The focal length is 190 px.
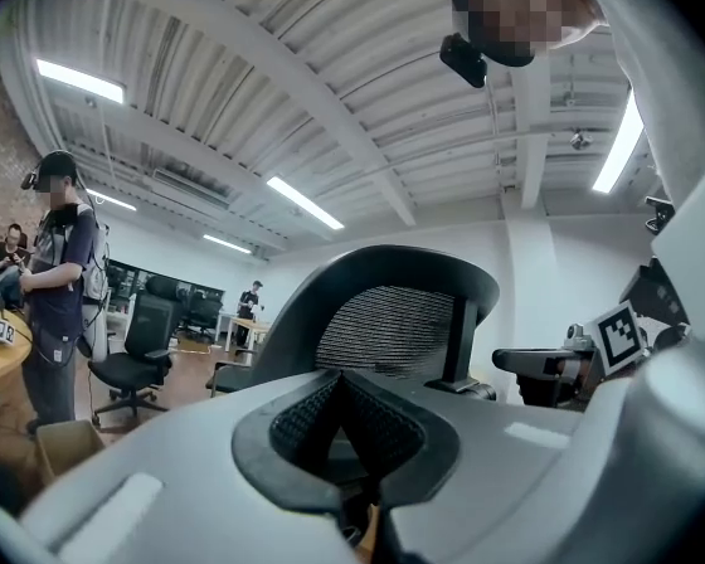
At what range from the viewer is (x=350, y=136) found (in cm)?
144.5

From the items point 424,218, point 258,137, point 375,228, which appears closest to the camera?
point 258,137

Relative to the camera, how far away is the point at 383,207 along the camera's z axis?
9.544 ft

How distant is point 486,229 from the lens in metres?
2.247

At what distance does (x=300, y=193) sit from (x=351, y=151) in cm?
69.5

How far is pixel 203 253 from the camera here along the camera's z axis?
3.771 meters

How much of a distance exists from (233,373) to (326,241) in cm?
309.2

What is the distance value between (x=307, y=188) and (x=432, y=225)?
192.6 centimetres

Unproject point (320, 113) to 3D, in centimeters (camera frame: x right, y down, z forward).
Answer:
(-23.8, -137.1, 121.8)

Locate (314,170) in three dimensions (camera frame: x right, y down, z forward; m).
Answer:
(-0.490, -1.474, 2.246)

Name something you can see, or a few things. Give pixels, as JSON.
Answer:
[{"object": "mesh backrest", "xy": [390, 322]}]

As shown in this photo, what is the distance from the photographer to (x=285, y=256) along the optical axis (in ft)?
15.291

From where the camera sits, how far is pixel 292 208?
8.060ft

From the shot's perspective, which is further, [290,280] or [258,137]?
[290,280]

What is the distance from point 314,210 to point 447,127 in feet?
5.583

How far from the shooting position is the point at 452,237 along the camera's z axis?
2.505m

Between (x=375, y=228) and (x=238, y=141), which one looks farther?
(x=375, y=228)

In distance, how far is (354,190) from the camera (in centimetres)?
259.4
